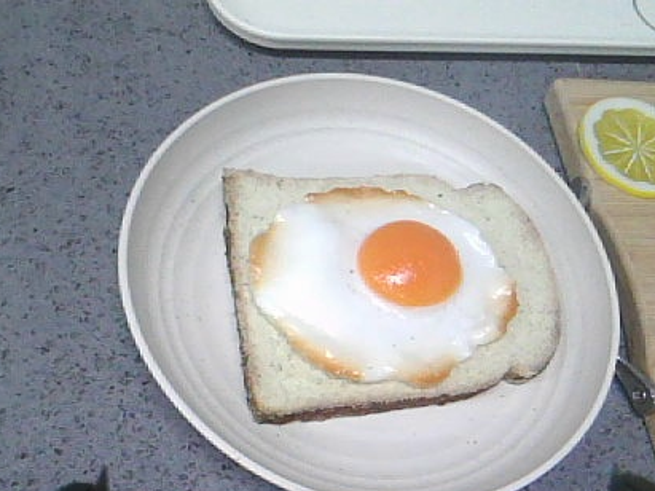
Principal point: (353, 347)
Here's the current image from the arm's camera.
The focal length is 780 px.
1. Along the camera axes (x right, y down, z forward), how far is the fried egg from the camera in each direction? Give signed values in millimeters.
(11, -24, 303)
